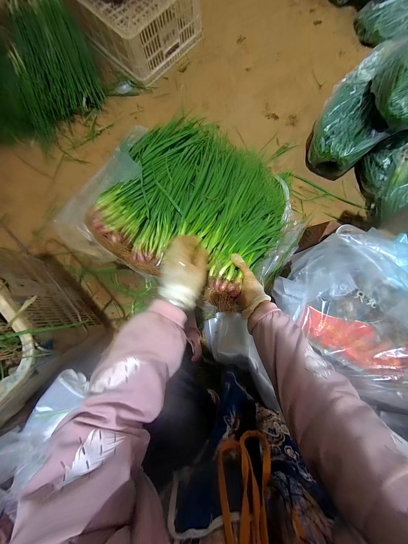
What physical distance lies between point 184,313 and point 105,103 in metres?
1.093

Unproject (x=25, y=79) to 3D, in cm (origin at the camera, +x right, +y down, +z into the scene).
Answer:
(-74.2, -80.0, 80.6)

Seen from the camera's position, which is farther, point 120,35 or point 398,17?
point 398,17

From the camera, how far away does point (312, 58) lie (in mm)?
867

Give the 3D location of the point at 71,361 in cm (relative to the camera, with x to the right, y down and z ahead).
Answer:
(-42.0, 28.4, 61.7)

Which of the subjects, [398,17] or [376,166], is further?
[398,17]

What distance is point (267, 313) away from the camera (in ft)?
1.226

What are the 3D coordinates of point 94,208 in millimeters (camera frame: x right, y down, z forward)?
(-291, -170, 515)

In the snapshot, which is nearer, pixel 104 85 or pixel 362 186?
pixel 362 186

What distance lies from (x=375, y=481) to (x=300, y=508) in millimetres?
72

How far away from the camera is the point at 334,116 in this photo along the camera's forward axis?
678 millimetres

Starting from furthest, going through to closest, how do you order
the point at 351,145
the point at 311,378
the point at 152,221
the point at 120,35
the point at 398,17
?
1. the point at 398,17
2. the point at 120,35
3. the point at 351,145
4. the point at 152,221
5. the point at 311,378

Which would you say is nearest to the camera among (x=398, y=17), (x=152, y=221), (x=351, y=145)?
(x=152, y=221)

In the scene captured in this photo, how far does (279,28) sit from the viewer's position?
2.971 ft

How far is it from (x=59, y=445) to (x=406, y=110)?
3.399 feet

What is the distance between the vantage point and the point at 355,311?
490 millimetres

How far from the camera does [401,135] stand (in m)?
0.654

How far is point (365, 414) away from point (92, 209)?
0.652 metres

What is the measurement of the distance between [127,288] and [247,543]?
2.367 feet

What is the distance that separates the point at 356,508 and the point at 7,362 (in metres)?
0.666

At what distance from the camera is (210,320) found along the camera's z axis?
0.696 meters

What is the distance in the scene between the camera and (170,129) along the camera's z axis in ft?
1.847

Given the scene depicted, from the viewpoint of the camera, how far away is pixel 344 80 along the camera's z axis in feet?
2.254
